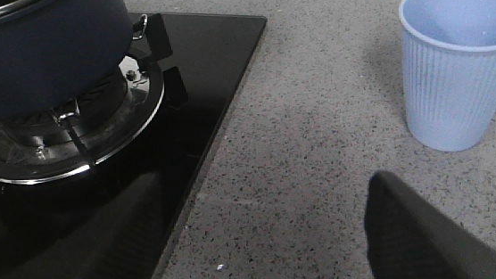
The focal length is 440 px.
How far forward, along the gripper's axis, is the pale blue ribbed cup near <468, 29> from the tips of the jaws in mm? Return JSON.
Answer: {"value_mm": 215}
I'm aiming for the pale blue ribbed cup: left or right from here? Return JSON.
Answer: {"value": "right"}
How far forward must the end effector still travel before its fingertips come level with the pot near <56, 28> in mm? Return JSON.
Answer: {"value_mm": 186}
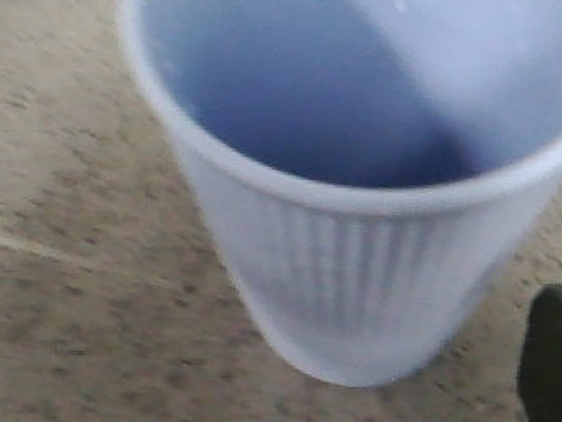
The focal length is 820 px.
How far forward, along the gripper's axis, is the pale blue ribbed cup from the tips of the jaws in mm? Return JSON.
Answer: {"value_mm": 76}
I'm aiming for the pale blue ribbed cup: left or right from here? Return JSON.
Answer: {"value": "right"}
